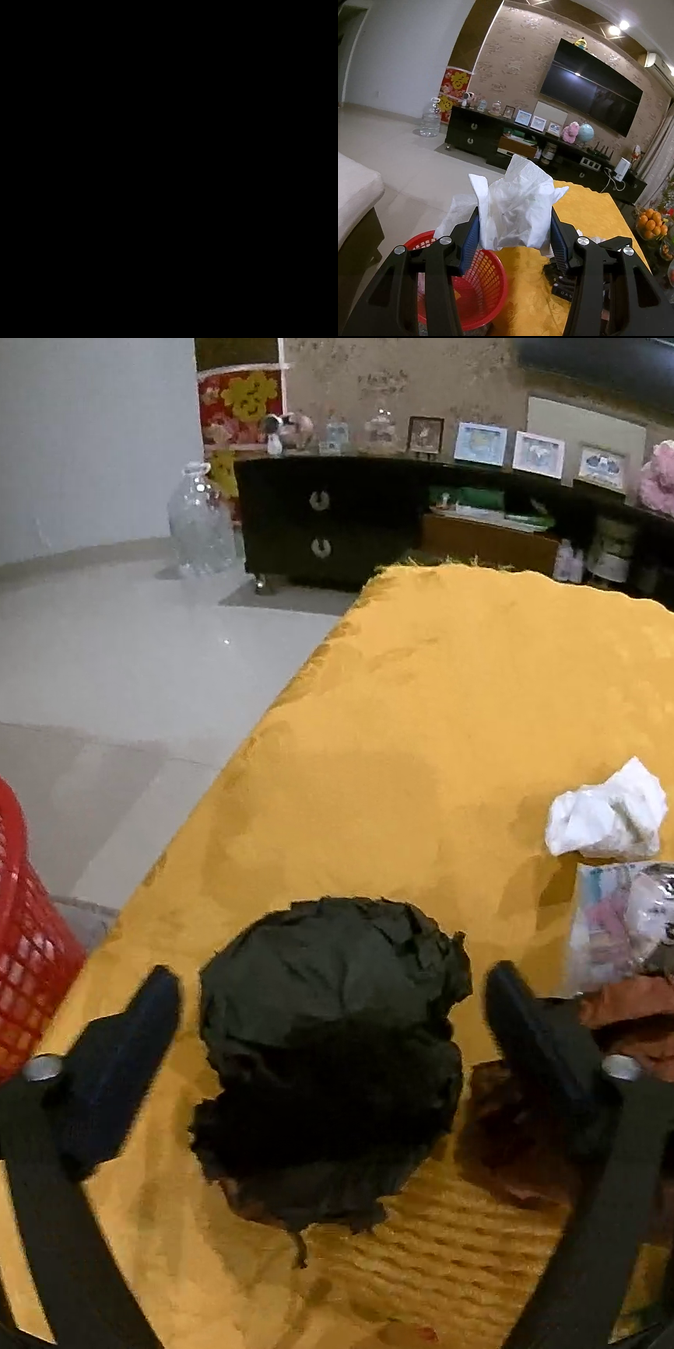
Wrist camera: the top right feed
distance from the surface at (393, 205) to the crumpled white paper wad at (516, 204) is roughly 90.9 centimetres
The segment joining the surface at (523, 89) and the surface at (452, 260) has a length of 179.1 centimetres.
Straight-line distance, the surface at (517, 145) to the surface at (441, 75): 125.2 centimetres.
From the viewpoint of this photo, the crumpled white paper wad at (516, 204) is 10.5 centimetres away.
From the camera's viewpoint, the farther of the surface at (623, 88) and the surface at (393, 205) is the surface at (623, 88).
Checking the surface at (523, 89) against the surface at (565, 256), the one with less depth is the surface at (565, 256).
